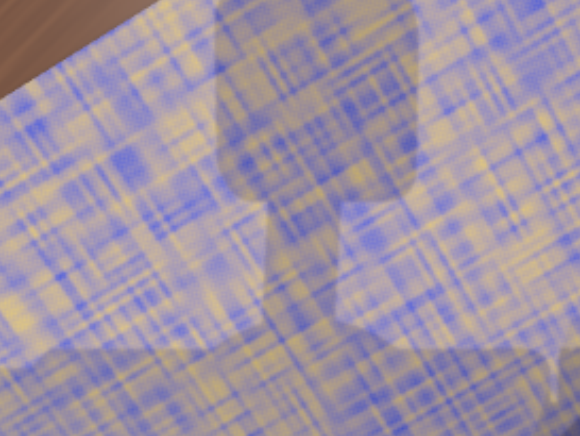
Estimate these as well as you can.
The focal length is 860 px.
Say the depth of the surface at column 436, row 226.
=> ~20.7 centimeters
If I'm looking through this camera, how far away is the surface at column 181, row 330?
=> ~21.3 centimeters
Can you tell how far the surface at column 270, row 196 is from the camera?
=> ~20.7 centimeters
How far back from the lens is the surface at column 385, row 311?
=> ~21.0 centimeters
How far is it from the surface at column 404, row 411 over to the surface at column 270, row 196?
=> ~6.3 centimeters
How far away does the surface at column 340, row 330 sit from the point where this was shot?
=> ~21.2 centimeters
